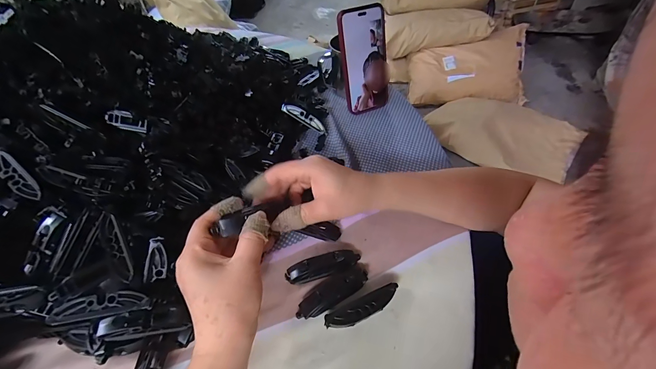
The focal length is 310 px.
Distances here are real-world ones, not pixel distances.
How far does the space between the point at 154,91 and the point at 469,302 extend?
424 mm

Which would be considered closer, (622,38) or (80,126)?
(80,126)

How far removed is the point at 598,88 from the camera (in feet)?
6.71

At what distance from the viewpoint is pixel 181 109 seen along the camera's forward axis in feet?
1.21

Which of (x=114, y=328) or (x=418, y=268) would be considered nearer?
(x=114, y=328)

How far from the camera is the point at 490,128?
1.53 meters

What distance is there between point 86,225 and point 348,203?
0.828ft

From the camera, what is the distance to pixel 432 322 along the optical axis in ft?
1.00

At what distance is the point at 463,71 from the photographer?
5.912 ft

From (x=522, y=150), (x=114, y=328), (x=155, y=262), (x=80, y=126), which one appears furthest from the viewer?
(x=522, y=150)

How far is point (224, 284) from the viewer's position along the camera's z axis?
0.23 meters

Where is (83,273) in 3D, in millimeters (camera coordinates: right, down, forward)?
(-226, 82, 289)

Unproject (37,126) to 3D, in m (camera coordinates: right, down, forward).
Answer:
(-0.296, -0.059, 0.319)

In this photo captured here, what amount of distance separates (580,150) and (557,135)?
5.57 inches

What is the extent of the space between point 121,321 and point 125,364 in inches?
2.13

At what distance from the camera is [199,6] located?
6.753ft

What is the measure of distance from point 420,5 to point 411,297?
2.08 metres

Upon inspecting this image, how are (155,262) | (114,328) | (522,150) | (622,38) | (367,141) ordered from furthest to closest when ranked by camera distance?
(622,38) → (522,150) → (367,141) → (155,262) → (114,328)

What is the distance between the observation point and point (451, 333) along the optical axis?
29.8 cm

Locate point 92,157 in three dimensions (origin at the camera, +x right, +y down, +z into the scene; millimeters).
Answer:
(-249, -28, 330)

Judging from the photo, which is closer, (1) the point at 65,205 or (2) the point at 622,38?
(1) the point at 65,205

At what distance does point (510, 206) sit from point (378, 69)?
29.4cm

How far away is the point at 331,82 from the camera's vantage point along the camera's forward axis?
0.57m
